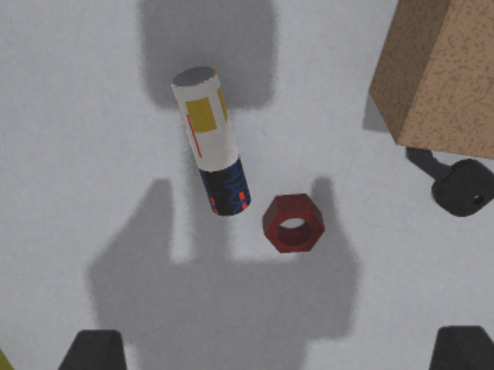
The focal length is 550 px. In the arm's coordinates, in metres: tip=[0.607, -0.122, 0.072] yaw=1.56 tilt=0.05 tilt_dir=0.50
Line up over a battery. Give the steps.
Battery: pixel (212, 139)
Spot straight below the gripper: (252, 81)
Error right in the image ~ -0.013 m
Error up in the image ~ -0.013 m
Image right, in the arm's axes = (cos(yaw), sin(yaw)) = (cos(1.56), sin(1.56)) = (0.011, 1.000)
Image up, in the arm's axes = (-sin(yaw), cos(yaw)) = (-1.000, 0.011)
Move = error right * image right + error up * image up = -0.013 * (0.011, 1.000) + (-0.013) * (-1.000, 0.011) = (0.013, -0.013) m
Goal = tip + move = (0.607, -0.122) + (0.013, -0.013) = (0.620, -0.135) m
Length of the move = sqrt(0.013**2 + (-0.013)**2) = 0.018 m
Lined up before moving (within 0.02 m)? 0.018 < 0.02, so yes
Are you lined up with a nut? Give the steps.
Nut: pixel (297, 234)
Spot straight below the gripper: (252, 81)
Error right in the image ~ 0.017 m
Error up in the image ~ -0.061 m
Image right, in the arm's axes = (cos(yaw), sin(yaw)) = (cos(1.56), sin(1.56)) = (0.011, 1.000)
Image up, in the arm's axes = (-sin(yaw), cos(yaw)) = (-1.000, 0.011)
Move = error right * image right + error up * image up = 0.017 * (0.011, 1.000) + (-0.061) * (-1.000, 0.011) = (0.061, 0.016) m
Goal = tip + move = (0.607, -0.122) + (0.061, 0.016) = (0.668, -0.106) m
Length of the move = sqrt(0.061**2 + 0.016**2) = 0.063 m
Lined up (within 0.02 m)? 0.063 >= 0.02, so no
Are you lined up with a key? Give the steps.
Key: pixel (457, 182)
Spot straight below the gripper: (252, 81)
Error right in the image ~ 0.072 m
Error up in the image ~ -0.039 m
Image right, in the arm's axes = (cos(yaw), sin(yaw)) = (cos(1.56), sin(1.56)) = (0.011, 1.000)
Image up, in the arm's axes = (-sin(yaw), cos(yaw)) = (-1.000, 0.011)
Move = error right * image right + error up * image up = 0.072 * (0.011, 1.000) + (-0.039) * (-1.000, 0.011) = (0.040, 0.072) m
Goal = tip + move = (0.607, -0.122) + (0.040, 0.072) = (0.647, -0.050) m
Length of the move = sqrt(0.040**2 + 0.072**2) = 0.082 m
Lined up (within 0.02 m)? 0.082 >= 0.02, so no
